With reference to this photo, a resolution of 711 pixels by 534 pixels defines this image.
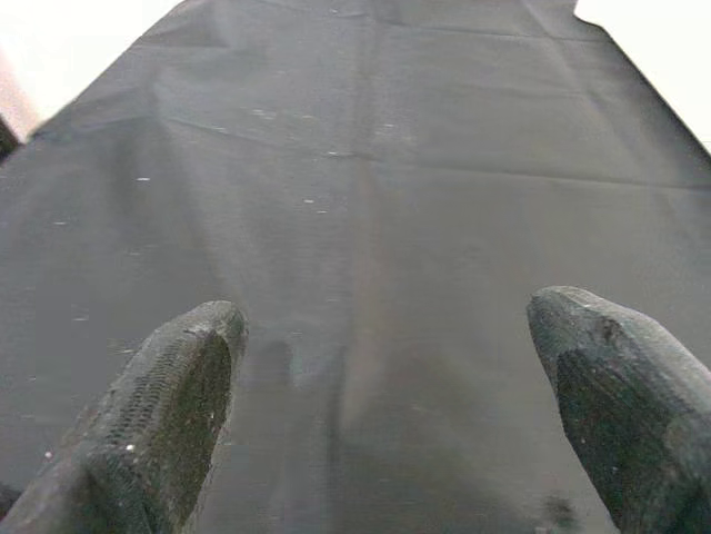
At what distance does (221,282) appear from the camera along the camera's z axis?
0.185m

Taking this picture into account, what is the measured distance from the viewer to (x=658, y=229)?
0.228 meters

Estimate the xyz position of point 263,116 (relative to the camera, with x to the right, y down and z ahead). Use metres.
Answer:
(-0.057, -0.092, 0.272)

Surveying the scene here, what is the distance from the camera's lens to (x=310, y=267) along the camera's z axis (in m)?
0.193

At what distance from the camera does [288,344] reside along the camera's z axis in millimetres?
169

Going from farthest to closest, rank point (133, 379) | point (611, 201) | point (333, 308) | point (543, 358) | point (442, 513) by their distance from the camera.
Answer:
point (611, 201), point (333, 308), point (442, 513), point (543, 358), point (133, 379)

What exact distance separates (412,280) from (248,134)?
135 millimetres

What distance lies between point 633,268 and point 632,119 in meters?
0.151

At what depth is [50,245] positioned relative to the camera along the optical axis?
7.41 inches

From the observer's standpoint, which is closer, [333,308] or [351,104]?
[333,308]

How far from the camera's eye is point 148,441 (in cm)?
6.2

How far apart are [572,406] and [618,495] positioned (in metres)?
0.015

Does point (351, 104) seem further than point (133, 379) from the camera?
Yes

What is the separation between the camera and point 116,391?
0.218 ft

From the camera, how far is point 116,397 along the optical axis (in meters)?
0.065

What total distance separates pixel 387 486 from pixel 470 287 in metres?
0.090

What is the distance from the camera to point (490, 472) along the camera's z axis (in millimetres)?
135

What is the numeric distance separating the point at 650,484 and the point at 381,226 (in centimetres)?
16.0

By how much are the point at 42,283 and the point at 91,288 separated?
19 mm

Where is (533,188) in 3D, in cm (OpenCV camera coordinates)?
(9.5, -4.3, 24.5)

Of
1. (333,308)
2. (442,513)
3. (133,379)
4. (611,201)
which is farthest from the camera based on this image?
(611,201)

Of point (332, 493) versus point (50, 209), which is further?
point (50, 209)

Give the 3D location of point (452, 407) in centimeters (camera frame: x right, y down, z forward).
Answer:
(3.1, 4.6, 15.0)
